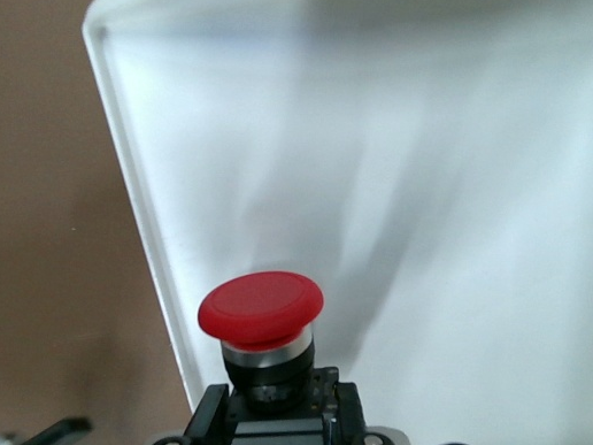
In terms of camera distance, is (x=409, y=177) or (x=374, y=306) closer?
(x=409, y=177)

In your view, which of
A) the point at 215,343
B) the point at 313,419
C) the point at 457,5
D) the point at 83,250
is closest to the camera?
the point at 313,419

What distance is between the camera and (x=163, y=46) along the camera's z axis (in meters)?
0.238

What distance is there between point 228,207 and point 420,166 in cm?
11.1

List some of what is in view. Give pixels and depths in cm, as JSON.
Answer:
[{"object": "red button", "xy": [260, 311], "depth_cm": 13.7}, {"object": "drawer", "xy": [400, 197], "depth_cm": 25.6}]

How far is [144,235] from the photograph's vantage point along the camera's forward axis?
263 millimetres

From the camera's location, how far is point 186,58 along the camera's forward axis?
0.238 metres

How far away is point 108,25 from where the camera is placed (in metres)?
0.235

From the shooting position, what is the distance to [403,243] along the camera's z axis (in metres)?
0.264

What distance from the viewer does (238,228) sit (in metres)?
0.259

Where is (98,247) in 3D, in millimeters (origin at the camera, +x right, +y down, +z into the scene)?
(-143, 19, 324)

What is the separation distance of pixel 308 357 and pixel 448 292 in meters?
0.159

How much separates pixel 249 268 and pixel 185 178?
0.063 metres

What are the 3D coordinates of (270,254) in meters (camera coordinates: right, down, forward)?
(-0.015, 0.019, 0.263)

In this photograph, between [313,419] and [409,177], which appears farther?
[409,177]

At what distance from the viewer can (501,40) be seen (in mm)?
234

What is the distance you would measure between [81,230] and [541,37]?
313mm

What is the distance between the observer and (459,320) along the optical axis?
0.915 feet
